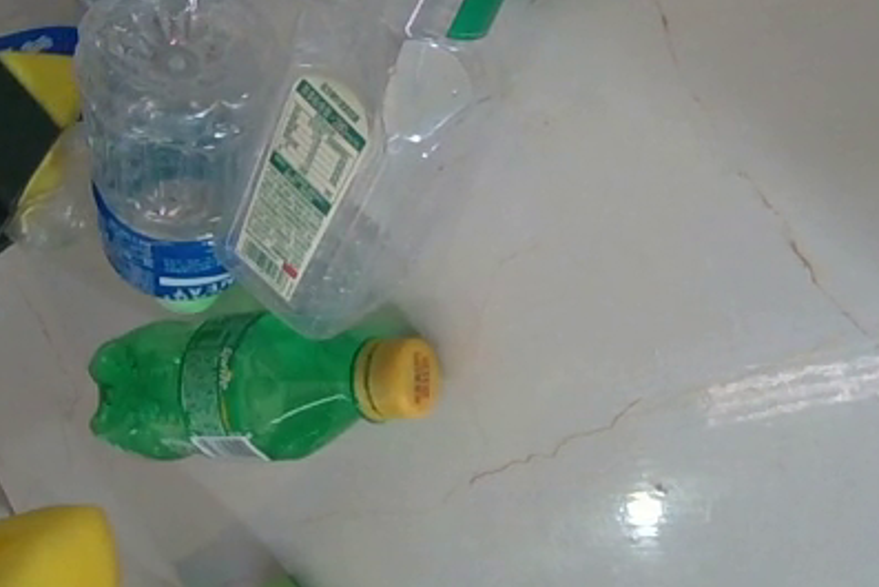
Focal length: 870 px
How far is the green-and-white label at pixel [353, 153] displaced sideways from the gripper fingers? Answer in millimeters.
45 millimeters left
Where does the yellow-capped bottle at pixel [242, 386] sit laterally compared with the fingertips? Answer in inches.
3.9 inches left
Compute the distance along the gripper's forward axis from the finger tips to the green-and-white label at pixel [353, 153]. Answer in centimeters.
16.4 centimeters
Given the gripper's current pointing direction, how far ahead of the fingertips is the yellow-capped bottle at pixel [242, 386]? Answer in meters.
0.195 meters
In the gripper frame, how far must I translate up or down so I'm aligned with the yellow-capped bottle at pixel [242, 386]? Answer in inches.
4.8 inches down
